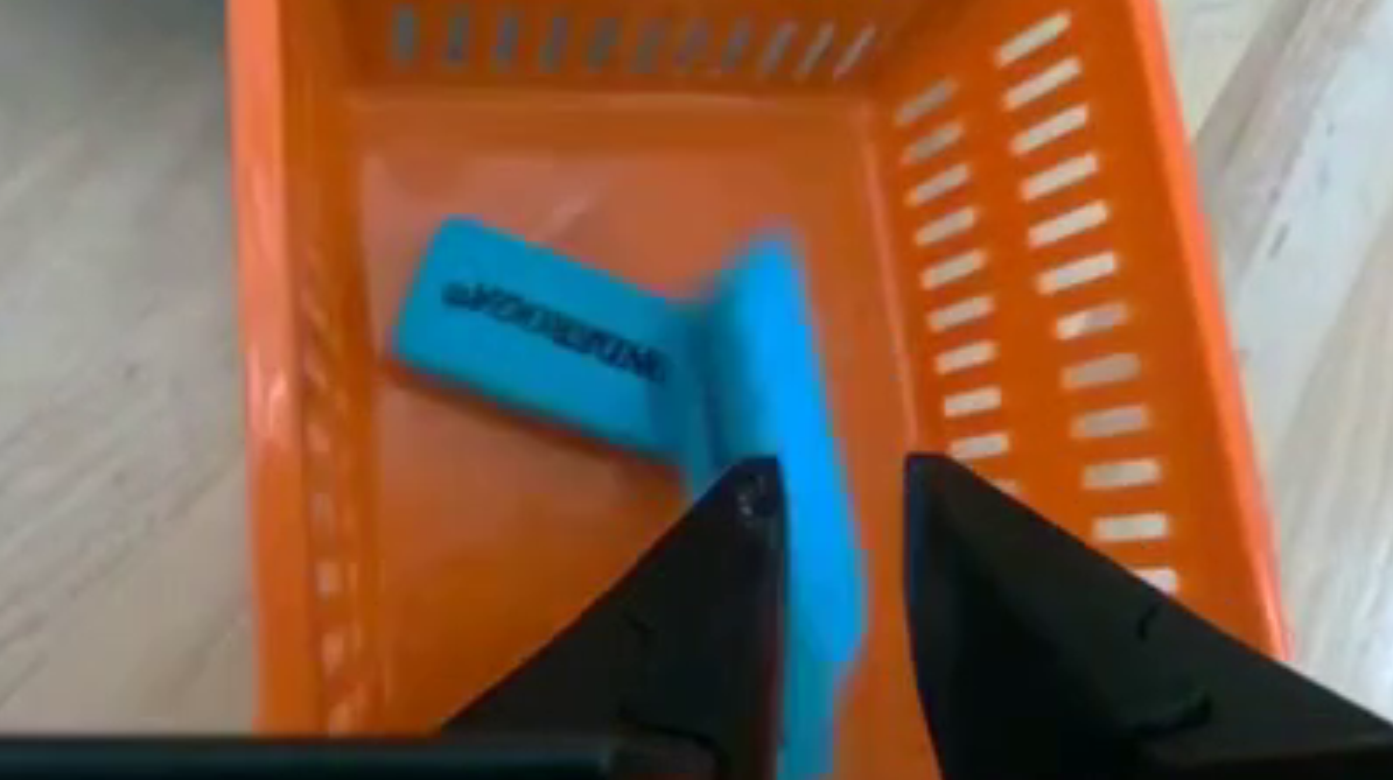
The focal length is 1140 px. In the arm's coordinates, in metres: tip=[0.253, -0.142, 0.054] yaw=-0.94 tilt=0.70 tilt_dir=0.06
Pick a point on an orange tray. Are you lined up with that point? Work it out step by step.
Orange tray: pixel (645, 22)
Where the gripper would land if it went straight down: (622, 515)
Offset right in the image: about -0.005 m, ignoring height (the point only appears right of the landing spot because of the viewpoint)
Offset up in the image: about 0.068 m
Image right, in the arm's axes = (cos(yaw), sin(yaw)) = (cos(-0.94), sin(-0.94)) = (0.590, -0.808)
Image up, in the arm's axes = (-sin(yaw), cos(yaw)) = (0.808, 0.590)
Move = offset right * image right + offset up * image up = -0.005 * (0.590, -0.808) + 0.068 * (0.808, 0.590) = (0.052, 0.044) m
New position = tip + move = (0.253, -0.142) + (0.052, 0.044) = (0.305, -0.098) m
Length of the move = sqrt(0.052^2 + 0.044^2) = 0.068 m
Lined up (within 0.02 m)? 0.068 >= 0.02, so no
